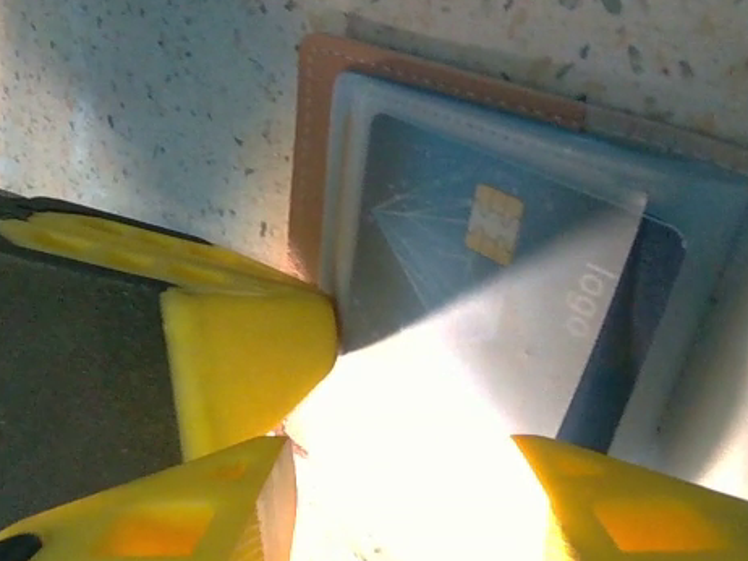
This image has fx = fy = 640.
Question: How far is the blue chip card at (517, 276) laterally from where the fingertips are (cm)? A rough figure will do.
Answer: Right by 2 cm.

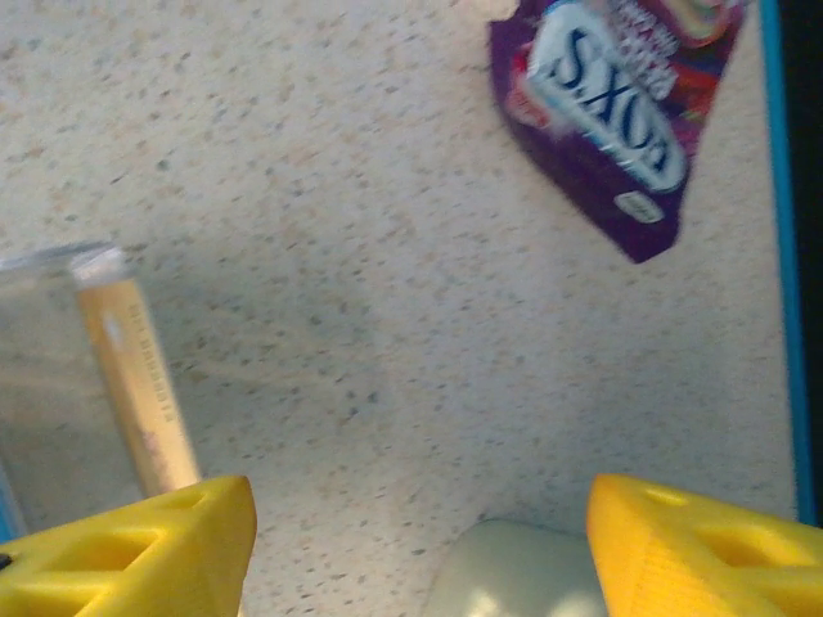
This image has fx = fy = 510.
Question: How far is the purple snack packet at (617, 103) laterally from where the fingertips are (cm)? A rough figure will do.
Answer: Right by 7 cm.

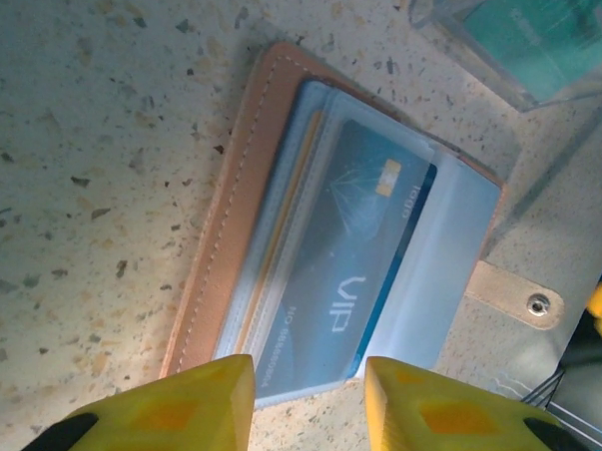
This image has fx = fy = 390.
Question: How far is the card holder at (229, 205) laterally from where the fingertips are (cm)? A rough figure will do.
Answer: Left by 2 cm.

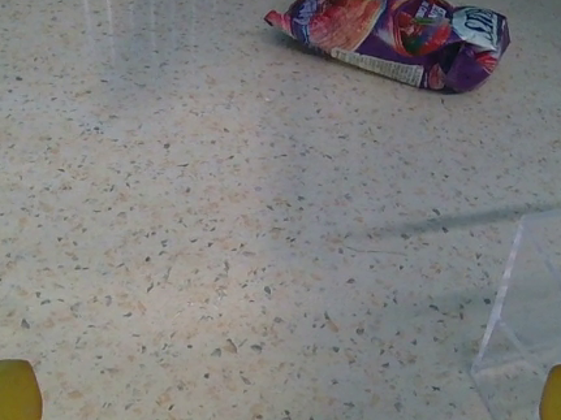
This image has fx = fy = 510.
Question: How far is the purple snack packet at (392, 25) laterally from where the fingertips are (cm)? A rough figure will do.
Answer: Right by 6 cm.

